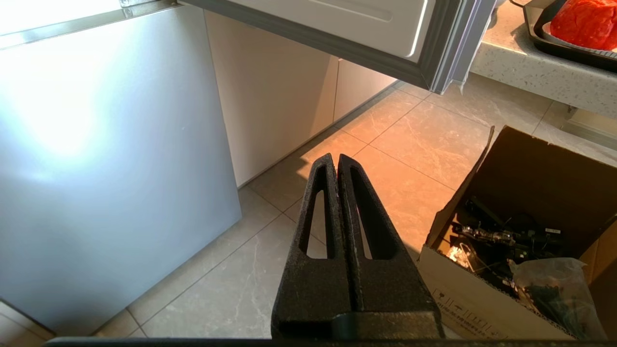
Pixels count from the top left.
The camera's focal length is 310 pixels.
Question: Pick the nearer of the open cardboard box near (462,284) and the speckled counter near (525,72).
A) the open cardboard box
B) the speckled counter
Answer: B

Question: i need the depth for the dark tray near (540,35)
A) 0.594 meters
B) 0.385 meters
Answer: B

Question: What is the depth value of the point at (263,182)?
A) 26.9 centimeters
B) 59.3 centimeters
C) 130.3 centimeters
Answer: C

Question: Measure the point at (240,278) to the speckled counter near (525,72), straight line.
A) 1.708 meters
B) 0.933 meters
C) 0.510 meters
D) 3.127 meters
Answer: B

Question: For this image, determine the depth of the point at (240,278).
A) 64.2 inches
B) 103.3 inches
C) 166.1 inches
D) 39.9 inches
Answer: D

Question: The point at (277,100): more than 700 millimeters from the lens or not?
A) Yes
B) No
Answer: A

